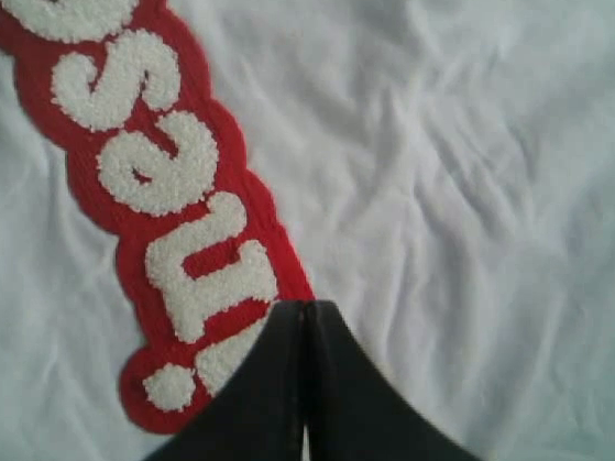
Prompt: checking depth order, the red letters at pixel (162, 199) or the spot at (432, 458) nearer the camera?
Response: Closer: the spot at (432, 458)

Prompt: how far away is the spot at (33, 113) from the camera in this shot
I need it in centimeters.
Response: It's 20.3 cm away.

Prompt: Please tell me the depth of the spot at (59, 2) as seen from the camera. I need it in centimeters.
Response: That's 20.2 cm.

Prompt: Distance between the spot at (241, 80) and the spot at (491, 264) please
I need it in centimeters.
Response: The distance is about 13.8 cm.

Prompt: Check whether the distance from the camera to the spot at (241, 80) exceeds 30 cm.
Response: no

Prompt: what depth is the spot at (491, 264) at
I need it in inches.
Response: 9.8 in, roughly.

